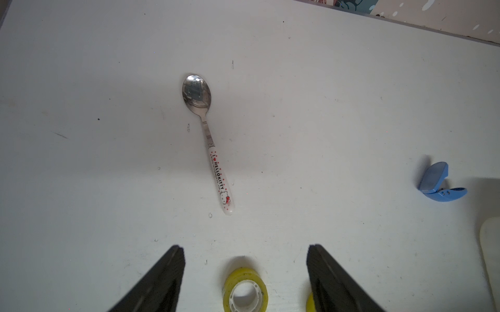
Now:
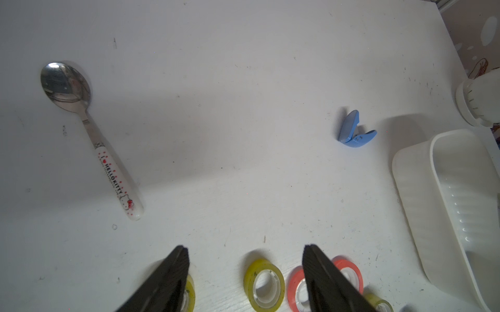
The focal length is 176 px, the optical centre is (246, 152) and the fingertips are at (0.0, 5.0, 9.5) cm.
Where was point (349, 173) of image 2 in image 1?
[427, 227]
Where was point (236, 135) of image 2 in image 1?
[317, 161]
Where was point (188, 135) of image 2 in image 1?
[277, 152]
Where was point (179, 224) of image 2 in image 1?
[259, 229]
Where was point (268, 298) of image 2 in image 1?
out of view
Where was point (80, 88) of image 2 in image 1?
[208, 98]
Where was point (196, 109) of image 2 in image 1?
[286, 130]
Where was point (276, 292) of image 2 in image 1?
out of view
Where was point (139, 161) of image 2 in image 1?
[236, 165]
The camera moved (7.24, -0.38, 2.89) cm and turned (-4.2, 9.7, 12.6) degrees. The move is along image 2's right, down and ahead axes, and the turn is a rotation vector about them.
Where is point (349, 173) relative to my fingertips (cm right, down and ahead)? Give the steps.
Same point in image 1: (427, 227)
Lens distortion: small
Without the rotation = (427, 227) rotated by (4.2, -9.7, -12.6) degrees = (380, 172)
Parallax in x = 380 - 349 = 31 px
Pixels from centre = 380 - 246 = 134 px
Depth = (focal length * move right - pixels from centre * move ahead) / parallax = (176 * 7.24 - 134 * 2.89) / 31 = (1274.24 - 387.26) / 31 = 886.98 / 31 = 28.6 cm
Right of the camera: about 16.8 cm
Down from the camera: about 3.2 cm
From the fingertips = (right, down, depth) - fingertips = (16.8, 3.2, 28.6) - (0.0, 5.0, 9.5) = (16.8, -1.8, 19.1) cm
Between the fingers? no
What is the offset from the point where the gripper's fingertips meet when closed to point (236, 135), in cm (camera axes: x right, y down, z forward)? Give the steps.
Same point in image 1: (317, 161)
Lens distortion: small
Without the rotation = (317, 161) rotated by (4.2, -9.7, -12.6) degrees = (283, 136)
Parallax in x = 283 - 236 = 47 px
Pixels from centre = 283 - 246 = 37 px
Depth = (focal length * move right - pixels from centre * move ahead) / parallax = (176 * 7.24 - 37 * 2.89) / 47 = (1274.24 - 106.93) / 47 = 1167.31 / 47 = 24.8 cm
Right of the camera: about -1.5 cm
Down from the camera: about -2.2 cm
From the fingertips = (right, down, depth) - fingertips = (-1.5, -2.2, 24.8) - (0.0, 5.0, 9.5) = (-1.5, -7.2, 15.3) cm
Between the fingers? no
